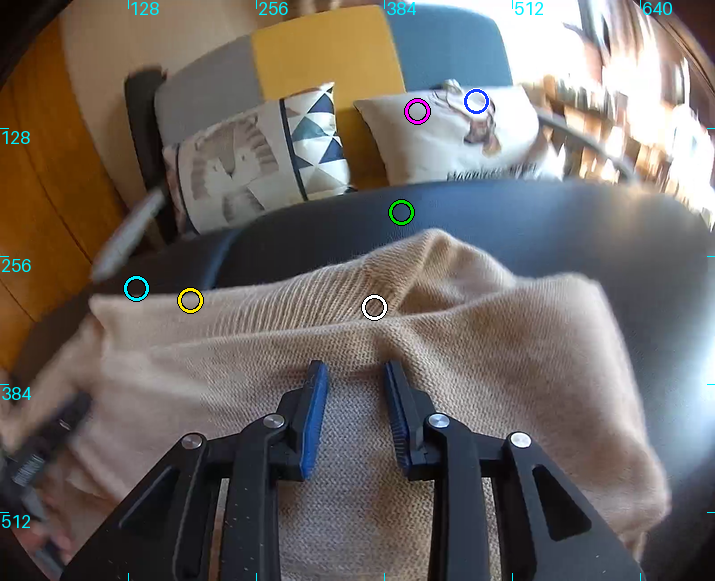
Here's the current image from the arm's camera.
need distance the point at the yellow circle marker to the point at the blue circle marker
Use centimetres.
About 73.0 cm.

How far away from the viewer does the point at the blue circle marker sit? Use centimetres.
Estimated at 50.4 cm.

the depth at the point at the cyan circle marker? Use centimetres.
Roughly 26.6 cm from the viewpoint.

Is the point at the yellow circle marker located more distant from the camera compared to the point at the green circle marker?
No.

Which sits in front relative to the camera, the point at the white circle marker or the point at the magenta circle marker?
Pretty sure it's the point at the white circle marker.

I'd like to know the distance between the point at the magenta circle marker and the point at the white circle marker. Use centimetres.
~58.7 cm

